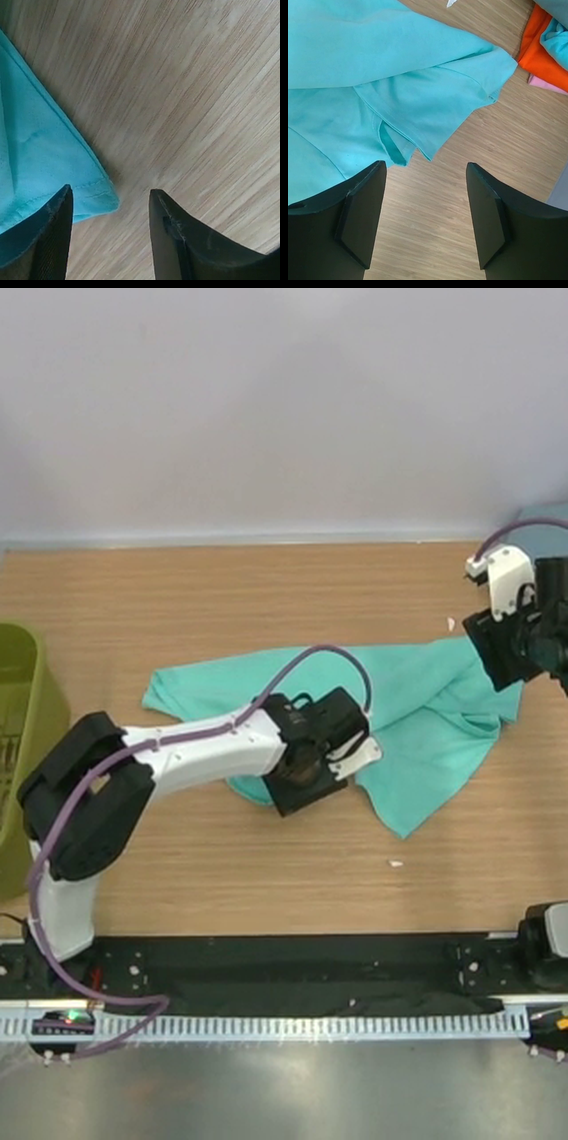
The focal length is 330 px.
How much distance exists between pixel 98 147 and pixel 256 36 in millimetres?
80

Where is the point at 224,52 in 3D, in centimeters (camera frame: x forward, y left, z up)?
(12.1, -3.0, 3.1)

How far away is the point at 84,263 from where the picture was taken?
214mm

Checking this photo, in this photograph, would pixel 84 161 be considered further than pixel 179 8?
Yes

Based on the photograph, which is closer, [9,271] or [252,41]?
[9,271]

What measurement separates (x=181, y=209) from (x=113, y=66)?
6.0 cm

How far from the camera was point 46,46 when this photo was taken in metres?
0.127

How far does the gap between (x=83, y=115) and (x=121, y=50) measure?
3.5cm

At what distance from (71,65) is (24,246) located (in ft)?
0.247

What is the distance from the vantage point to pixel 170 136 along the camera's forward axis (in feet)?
0.476

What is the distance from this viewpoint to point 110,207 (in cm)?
17.0

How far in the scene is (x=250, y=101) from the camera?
0.430 feet

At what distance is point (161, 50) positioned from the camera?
4.84 inches

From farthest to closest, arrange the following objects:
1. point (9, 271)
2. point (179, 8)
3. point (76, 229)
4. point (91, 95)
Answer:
point (76, 229) > point (91, 95) > point (179, 8) > point (9, 271)

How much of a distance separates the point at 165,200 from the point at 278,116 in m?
0.055

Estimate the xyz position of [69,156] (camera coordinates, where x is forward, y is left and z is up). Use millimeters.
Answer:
(154, 33, -8)

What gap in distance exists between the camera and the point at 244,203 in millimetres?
164

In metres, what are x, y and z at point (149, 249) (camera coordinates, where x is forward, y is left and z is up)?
(0.196, -0.006, -0.065)

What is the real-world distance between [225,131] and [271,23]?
4.5 cm

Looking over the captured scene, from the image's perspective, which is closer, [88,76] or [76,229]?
[88,76]

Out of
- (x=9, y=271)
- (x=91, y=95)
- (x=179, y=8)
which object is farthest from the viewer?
(x=91, y=95)

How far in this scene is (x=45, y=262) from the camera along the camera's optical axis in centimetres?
8.3

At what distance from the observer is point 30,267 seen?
6.9 cm
